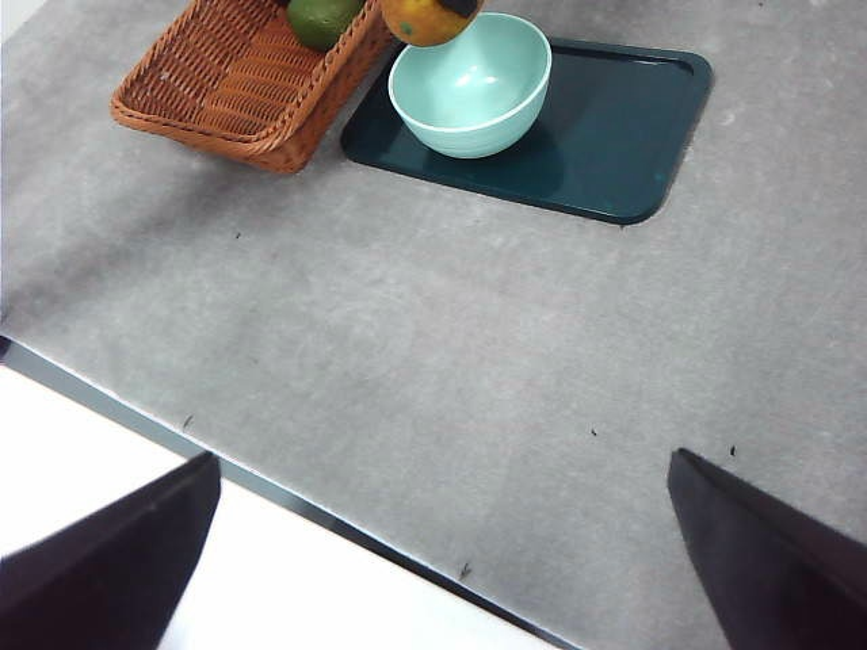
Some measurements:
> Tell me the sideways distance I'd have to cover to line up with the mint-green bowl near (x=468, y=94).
19 millimetres to the right.
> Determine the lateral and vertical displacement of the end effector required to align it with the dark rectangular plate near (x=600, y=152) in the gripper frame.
115 millimetres to the right, 26 millimetres up.
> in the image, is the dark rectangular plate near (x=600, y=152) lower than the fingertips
No.
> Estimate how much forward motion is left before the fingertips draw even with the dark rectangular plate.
~362 millimetres.
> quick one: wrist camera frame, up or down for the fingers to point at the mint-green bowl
Up.
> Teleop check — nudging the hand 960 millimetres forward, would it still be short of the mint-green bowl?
No.
